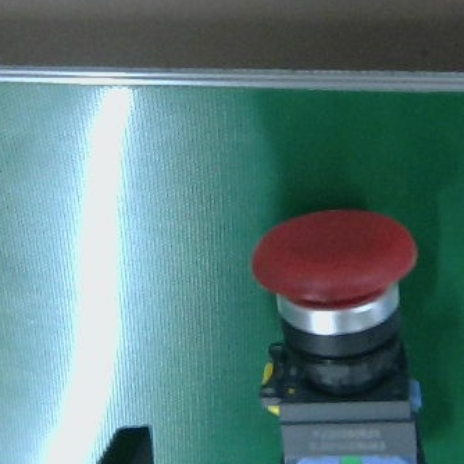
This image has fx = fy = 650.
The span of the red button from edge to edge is 1.5 in.
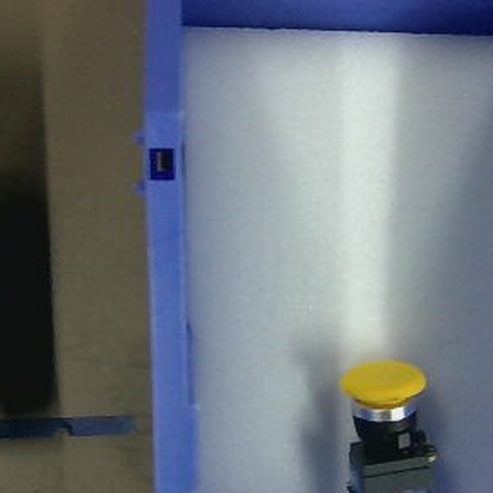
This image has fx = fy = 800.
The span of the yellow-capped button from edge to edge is 1.5 in.
